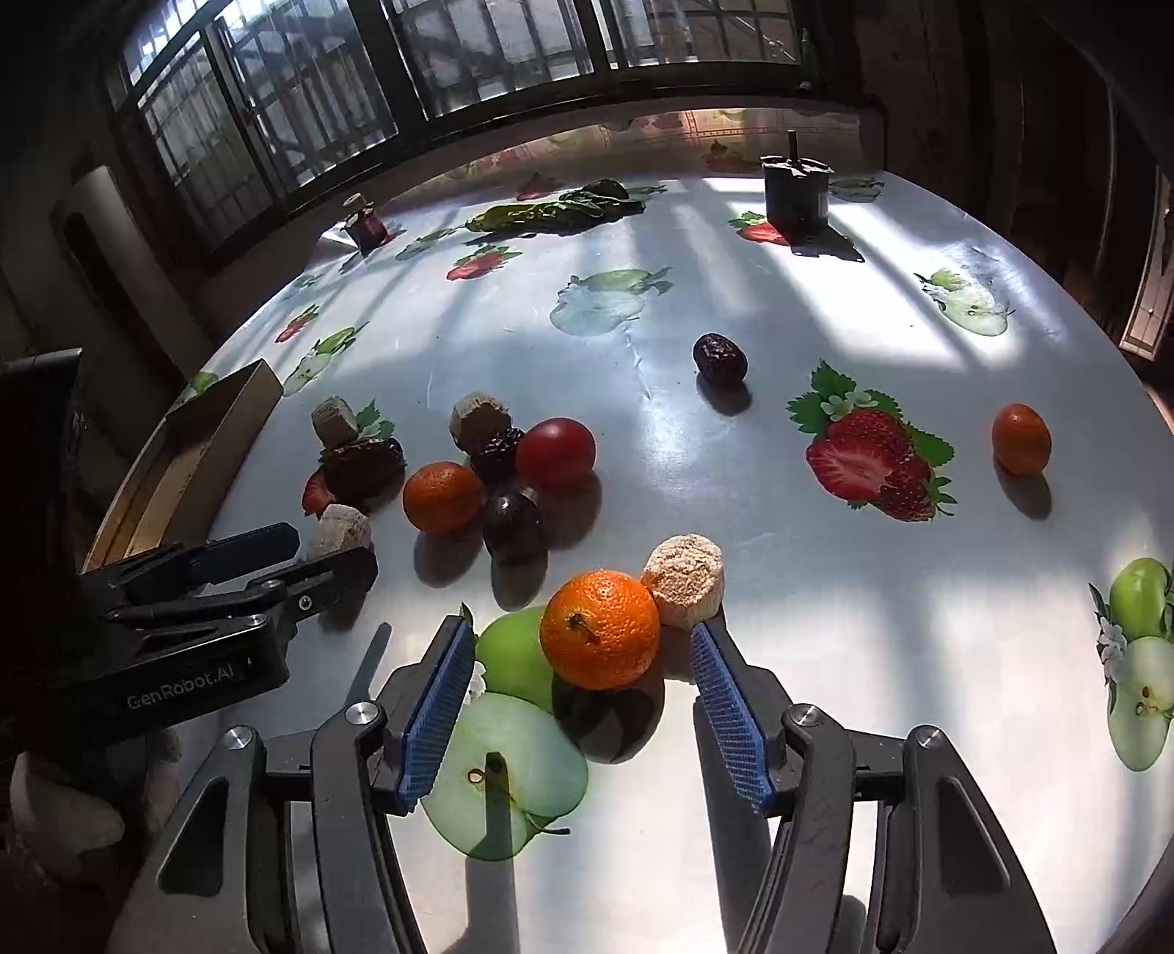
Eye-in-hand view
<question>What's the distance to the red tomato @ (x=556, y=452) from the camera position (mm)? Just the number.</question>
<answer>164</answer>
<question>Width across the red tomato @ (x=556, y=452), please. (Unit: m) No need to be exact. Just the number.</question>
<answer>0.03</answer>
